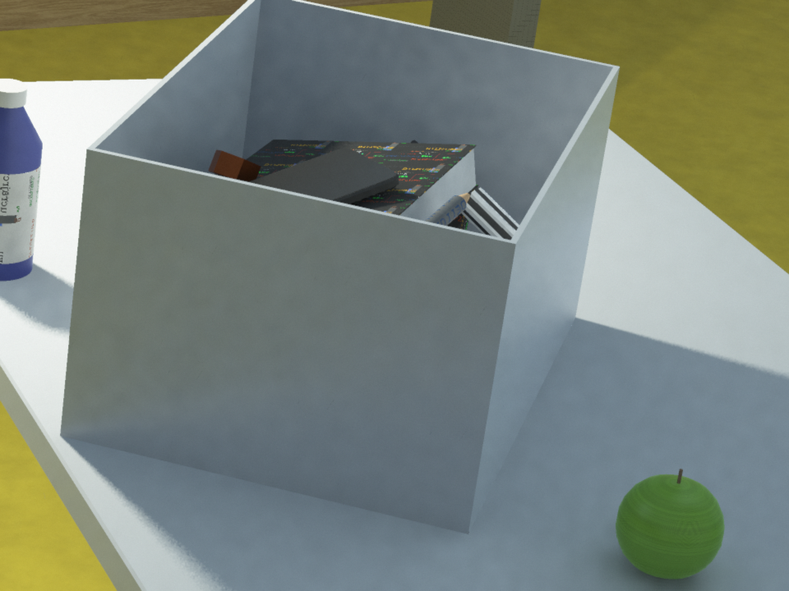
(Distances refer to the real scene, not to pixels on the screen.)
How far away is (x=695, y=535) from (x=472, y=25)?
9.921 feet

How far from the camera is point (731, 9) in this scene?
19.090 feet

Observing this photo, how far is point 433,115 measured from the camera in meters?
2.19

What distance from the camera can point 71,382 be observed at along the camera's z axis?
1908mm

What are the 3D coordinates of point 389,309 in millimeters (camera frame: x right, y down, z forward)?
(-4, 10, 1826)

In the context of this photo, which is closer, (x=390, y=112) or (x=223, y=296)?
(x=223, y=296)

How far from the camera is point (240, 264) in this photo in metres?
1.84

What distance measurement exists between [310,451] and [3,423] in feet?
6.06

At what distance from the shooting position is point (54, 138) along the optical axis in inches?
96.10

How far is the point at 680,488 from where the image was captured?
1.83 metres

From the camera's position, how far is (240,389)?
1.88 metres

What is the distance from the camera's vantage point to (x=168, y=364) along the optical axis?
1.88 m

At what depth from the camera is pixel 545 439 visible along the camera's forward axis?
6.636ft

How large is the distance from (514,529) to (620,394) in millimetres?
255

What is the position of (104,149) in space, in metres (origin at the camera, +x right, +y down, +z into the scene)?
(-0.199, -0.100, 1.863)

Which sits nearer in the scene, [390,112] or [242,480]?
[242,480]

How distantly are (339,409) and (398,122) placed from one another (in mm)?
406

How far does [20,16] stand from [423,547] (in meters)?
3.40

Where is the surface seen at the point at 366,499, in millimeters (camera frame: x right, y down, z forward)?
(-19, 142, 1884)

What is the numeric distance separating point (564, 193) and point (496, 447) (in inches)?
7.76
